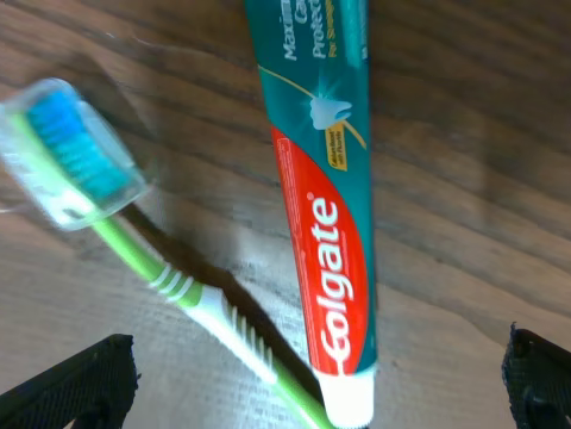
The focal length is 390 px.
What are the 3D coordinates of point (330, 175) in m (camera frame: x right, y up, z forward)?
(0.011, 0.010, 0.096)

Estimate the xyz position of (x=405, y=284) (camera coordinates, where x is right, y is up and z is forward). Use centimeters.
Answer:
(4.0, -2.3, 12.5)

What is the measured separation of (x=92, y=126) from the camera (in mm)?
102

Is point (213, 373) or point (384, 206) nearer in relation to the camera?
point (384, 206)

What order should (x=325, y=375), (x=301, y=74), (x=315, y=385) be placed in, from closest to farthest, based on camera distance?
1. (x=301, y=74)
2. (x=325, y=375)
3. (x=315, y=385)

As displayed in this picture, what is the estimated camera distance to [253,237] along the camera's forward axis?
0.122 m

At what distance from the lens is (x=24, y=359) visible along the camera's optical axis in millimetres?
142

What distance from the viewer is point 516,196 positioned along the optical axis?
0.114 m

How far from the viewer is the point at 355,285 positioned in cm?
10.3

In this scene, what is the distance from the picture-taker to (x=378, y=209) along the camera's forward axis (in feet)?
0.385

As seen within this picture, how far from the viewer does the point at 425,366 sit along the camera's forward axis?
0.445 ft

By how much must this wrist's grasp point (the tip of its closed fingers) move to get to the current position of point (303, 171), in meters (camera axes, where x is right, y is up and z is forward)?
(-0.001, 0.045, 0.002)

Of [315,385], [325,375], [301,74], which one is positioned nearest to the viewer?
[301,74]

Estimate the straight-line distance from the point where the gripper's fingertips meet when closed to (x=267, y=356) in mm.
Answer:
36

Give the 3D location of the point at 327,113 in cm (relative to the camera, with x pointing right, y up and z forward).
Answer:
(1.0, 2.4, 9.3)

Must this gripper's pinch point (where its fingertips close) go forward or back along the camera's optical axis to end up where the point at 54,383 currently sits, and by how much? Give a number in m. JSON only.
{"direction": "back", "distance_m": 0.024}

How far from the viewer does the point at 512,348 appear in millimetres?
89

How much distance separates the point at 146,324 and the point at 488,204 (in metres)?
0.119

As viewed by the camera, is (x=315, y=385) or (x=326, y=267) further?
(x=315, y=385)

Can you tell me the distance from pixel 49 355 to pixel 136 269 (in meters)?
0.057

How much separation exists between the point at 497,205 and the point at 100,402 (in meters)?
0.117

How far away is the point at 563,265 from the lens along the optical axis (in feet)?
0.395

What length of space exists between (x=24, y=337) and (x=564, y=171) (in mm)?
185

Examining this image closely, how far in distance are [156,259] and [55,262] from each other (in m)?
0.036

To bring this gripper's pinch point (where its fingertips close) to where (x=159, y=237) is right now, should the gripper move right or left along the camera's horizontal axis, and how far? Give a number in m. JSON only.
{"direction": "left", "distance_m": 0.045}

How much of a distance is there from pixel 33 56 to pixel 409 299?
0.132m

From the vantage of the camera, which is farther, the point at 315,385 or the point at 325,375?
the point at 315,385
